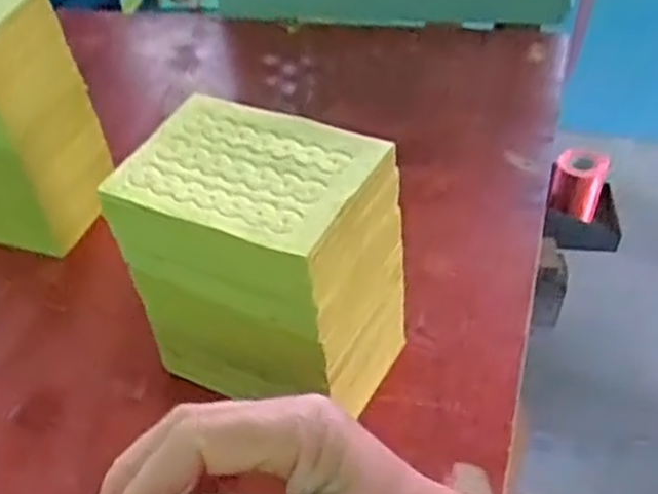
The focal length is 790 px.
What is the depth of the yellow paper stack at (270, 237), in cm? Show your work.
Opposite edges: (247, 105), (247, 398)
Physical size: about 21.4 cm
Apparent size = 398 - 105 = 293 px
Distance = focal length * physical size / apparent size = 790 * 21.4 / 293 = 57.7 cm
